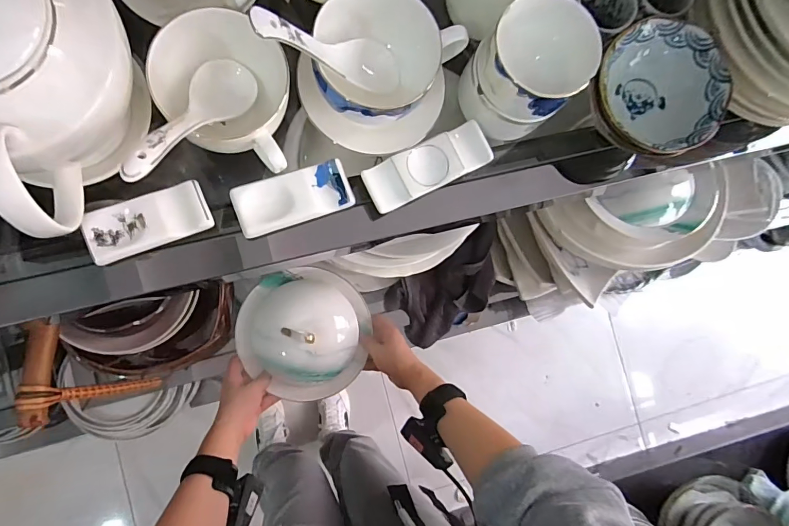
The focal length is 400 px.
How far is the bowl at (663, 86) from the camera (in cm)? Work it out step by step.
Edges: (663, 18), (663, 156)
True size across the view ≈ 10.8 cm
Size in pixels = 156 - 18 = 138 px
Depth = focal length × true size / size in pixels = 400 × 10.8 / 138 = 31.3 cm
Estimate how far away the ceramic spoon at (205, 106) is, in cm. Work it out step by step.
Edges: (119, 172), (257, 85)
True size across the view ≈ 10.3 cm
Size in pixels = √((257 - 119)² + (172 - 85)²) = 163 px
Depth = focal length × true size / size in pixels = 400 × 10.3 / 163 = 25.3 cm
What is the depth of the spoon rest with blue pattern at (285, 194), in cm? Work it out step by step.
Edges: (236, 215), (347, 180)
True size across the view ≈ 8.7 cm
Size in pixels = √((347 - 236)² + (215 - 180)²) = 116 px
Depth = focal length × true size / size in pixels = 400 × 8.7 / 116 = 30.0 cm
